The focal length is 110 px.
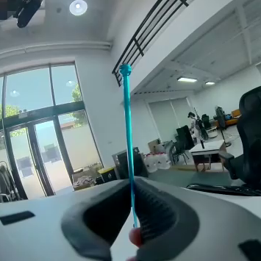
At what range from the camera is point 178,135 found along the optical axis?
4.506m

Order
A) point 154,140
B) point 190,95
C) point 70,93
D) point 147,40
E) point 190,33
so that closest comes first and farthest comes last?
1. point 190,33
2. point 147,40
3. point 70,93
4. point 154,140
5. point 190,95

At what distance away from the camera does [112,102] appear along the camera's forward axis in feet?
11.736

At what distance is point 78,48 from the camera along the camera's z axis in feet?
10.355

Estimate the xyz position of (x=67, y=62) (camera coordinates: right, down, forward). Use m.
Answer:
(-2.310, -2.454, 3.375)

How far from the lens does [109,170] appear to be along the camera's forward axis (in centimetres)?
273.5

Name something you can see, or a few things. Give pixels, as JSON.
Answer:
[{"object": "thin shaft", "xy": [129, 144]}]

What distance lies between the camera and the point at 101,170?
2877 millimetres

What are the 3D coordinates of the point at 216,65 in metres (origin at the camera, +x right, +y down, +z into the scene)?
(3.098, -2.317, 3.010)

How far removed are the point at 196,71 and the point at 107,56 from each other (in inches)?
132.50

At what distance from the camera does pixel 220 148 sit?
1.509 m

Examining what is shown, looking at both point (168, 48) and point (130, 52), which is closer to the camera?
point (168, 48)

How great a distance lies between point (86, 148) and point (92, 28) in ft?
13.050

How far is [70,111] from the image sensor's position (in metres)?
3.157

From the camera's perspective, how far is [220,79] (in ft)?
13.324

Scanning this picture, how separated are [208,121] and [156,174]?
4.023 m

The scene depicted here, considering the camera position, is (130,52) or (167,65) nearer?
(167,65)

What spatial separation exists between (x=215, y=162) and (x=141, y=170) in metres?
1.641
